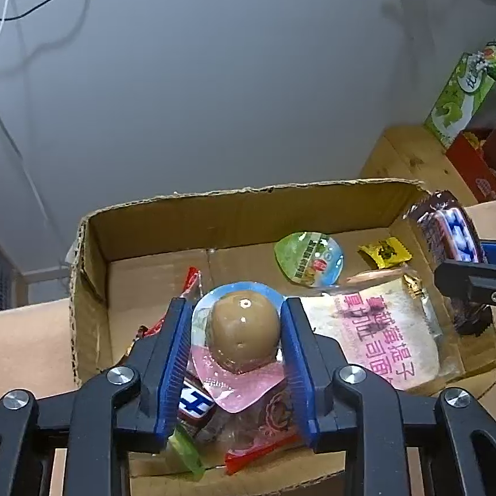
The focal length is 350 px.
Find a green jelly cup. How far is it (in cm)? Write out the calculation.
Pixel: (309, 258)
Edges: (275, 260), (344, 260)
Size in the image = 344 - 275 = 69 px
Actual size ≈ 5.0 cm
Distance from the camera = focal length · actual size / size in the image = 350 · 5.0 / 69 = 25.4 cm
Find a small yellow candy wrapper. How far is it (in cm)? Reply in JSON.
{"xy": [384, 252], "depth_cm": 26.5}
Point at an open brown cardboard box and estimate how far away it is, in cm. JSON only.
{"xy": [243, 209], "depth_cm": 23.6}
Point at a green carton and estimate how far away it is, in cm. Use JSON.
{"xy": [467, 89], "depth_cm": 67.5}
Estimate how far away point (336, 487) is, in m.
0.176
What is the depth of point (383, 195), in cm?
25.8
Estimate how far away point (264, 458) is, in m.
0.169
